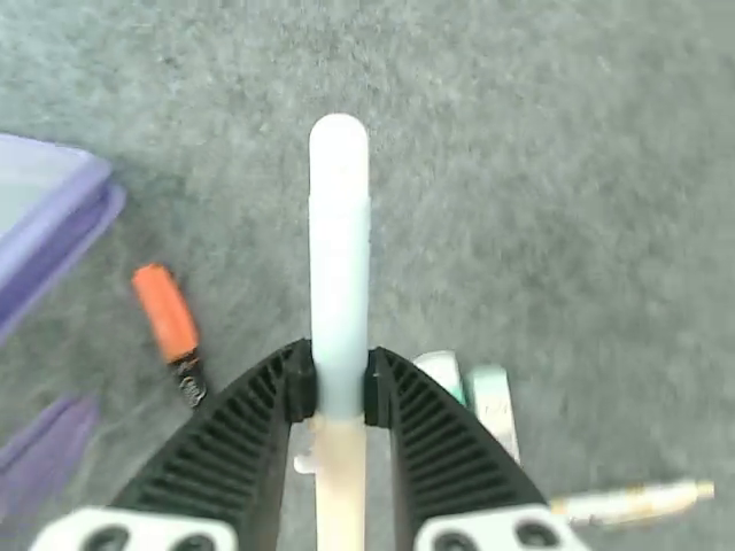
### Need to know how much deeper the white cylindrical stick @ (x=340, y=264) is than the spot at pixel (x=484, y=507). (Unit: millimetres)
Depth difference is 31 millimetres.

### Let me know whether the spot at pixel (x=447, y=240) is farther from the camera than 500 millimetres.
no

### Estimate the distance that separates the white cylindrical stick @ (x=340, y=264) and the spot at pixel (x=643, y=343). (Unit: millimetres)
My estimate is 198 millimetres.

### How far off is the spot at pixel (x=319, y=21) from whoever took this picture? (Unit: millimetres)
223 millimetres or so.

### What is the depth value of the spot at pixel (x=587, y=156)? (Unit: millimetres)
241 millimetres from the camera.

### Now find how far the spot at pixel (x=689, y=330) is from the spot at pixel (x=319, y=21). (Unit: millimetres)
Roughly 225 millimetres in a straight line.

